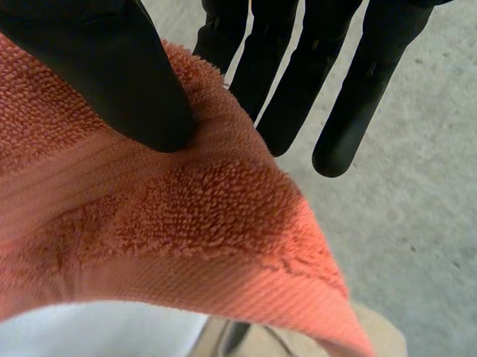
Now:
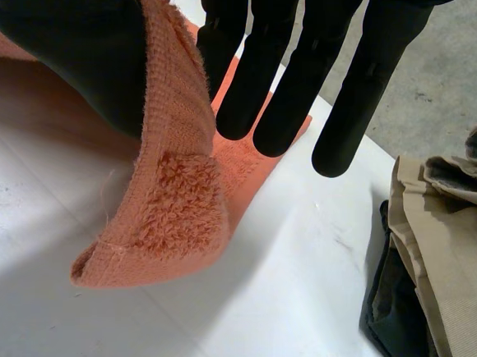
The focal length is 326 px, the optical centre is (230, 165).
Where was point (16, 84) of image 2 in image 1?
out of view
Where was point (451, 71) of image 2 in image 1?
[310, 183]
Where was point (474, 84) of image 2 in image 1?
[327, 196]
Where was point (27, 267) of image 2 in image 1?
out of view
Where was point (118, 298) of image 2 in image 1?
out of view
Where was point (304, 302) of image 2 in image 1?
out of view
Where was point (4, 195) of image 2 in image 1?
out of view
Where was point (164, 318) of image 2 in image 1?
out of view
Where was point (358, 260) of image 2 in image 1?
out of view
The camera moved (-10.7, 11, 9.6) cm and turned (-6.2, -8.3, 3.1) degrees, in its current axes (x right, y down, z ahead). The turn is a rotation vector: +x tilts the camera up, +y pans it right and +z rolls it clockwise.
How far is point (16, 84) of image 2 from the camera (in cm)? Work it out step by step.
Match in image 1: out of view, so can't triangulate
Depth by eye ≈ 17.6 cm
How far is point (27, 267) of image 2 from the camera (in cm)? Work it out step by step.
Match in image 1: out of view, so can't triangulate
Depth by eye ≈ 12.3 cm
